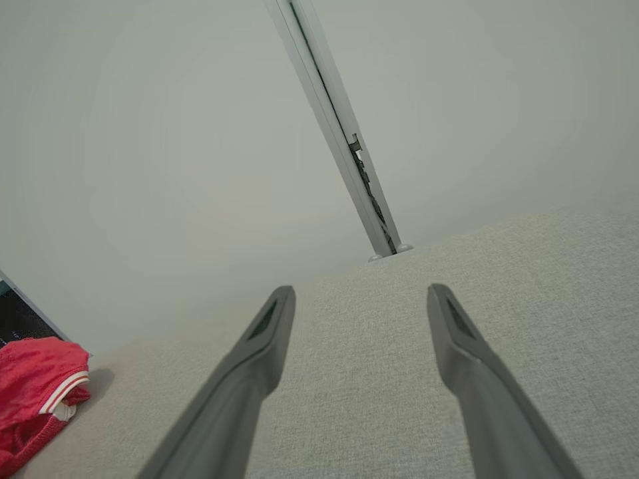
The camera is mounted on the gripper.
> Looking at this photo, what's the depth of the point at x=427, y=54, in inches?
17.6 inches.
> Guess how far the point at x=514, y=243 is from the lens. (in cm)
30.6 centimeters.
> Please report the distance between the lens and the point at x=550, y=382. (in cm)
Its depth is about 18.2 centimeters.
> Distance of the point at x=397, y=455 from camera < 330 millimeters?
Yes
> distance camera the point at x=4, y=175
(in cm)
Somewhere near 66.3 centimeters.
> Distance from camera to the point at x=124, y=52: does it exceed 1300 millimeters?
No
